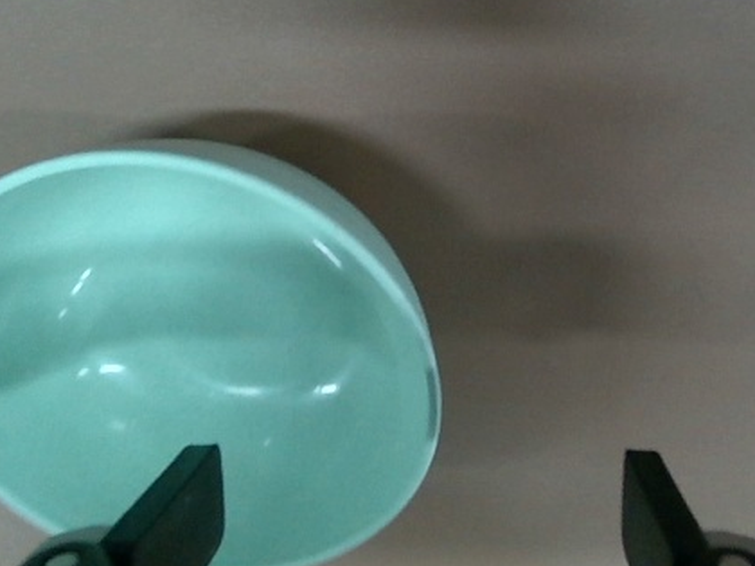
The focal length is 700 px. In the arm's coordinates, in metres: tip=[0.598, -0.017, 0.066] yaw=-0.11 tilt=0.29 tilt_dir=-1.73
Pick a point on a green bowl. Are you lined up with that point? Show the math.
Green bowl: pixel (168, 354)
Going straight down, the gripper lands at: (435, 394)
Error right in the image ≈ -0.087 m
Error up in the image ≈ -0.010 m, after correcting for the viewing angle (in raw pixels, the point is above the landing spot)
Image right, in the arm's axes = (cos(yaw), sin(yaw)) = (cos(-0.11), sin(-0.11)) = (0.994, -0.110)
Image up, in the arm's axes = (-sin(yaw), cos(yaw)) = (0.110, 0.994)
Move = error right · image right + error up · image up = -0.087 · (0.994, -0.110) + (-0.010) · (0.110, 0.994) = (-0.088, 0.000) m
Target = tip + move = (0.598, -0.017) + (-0.088, 0.000) = (0.510, -0.017) m
Distance to move = √((-0.088)² + 0.000²) = 0.088 m
Lined up (within 0.02 m)? 0.088 ≥ 0.02, so no
